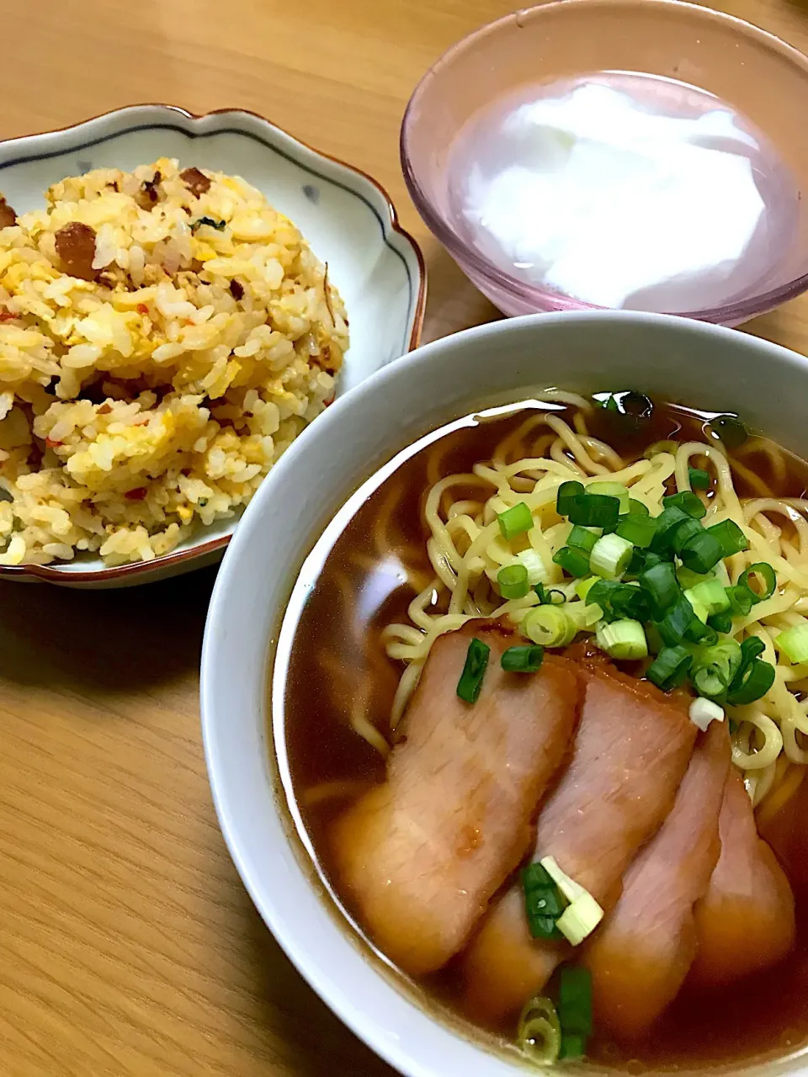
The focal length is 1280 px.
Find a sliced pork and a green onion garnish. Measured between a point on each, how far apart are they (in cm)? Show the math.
Sliced pork: pixel (586, 826), depth ≈ 28.2 cm
Green onion garnish: pixel (574, 1010), depth ≈ 28.1 cm
Difference across the image ≈ 4.0 cm
Depth difference = 28.2 − 28.1 = 0.1 cm
Distance = √(difference across the image² + depth difference²) = √(4.0² + 0.1²) = 4.0 cm
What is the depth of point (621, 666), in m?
0.296
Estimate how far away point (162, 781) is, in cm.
34.0
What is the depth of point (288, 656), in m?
0.324
